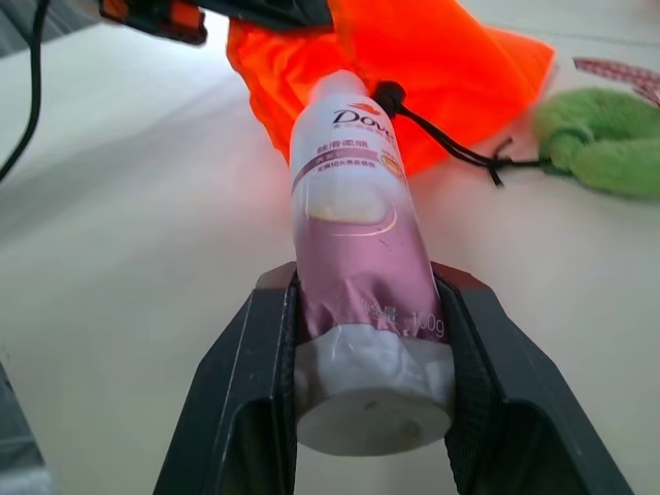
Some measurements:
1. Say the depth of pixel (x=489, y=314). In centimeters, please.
6.9
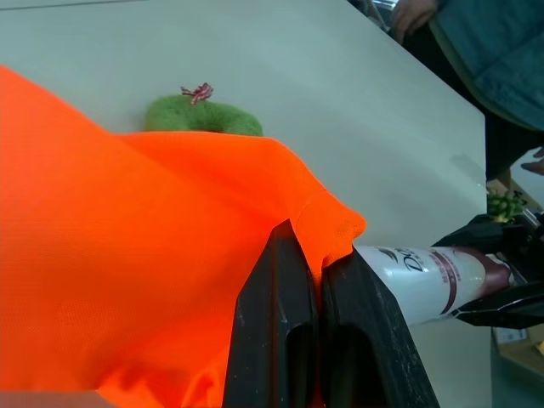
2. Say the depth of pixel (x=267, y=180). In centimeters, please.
10.3
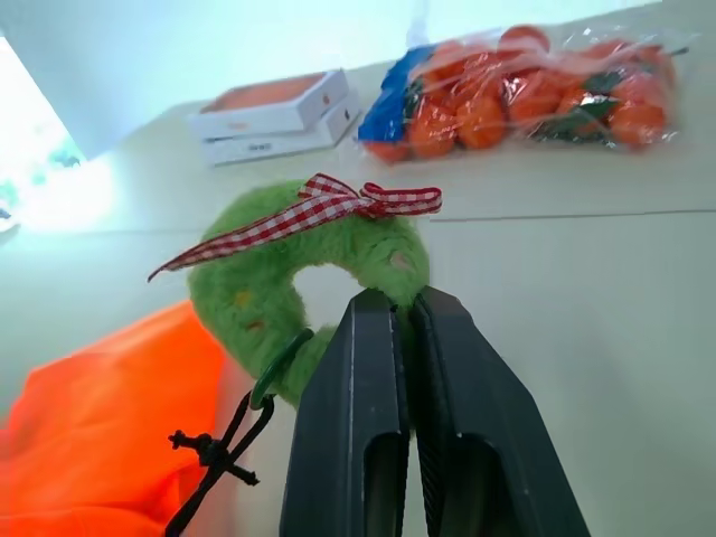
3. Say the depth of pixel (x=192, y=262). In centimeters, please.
11.2
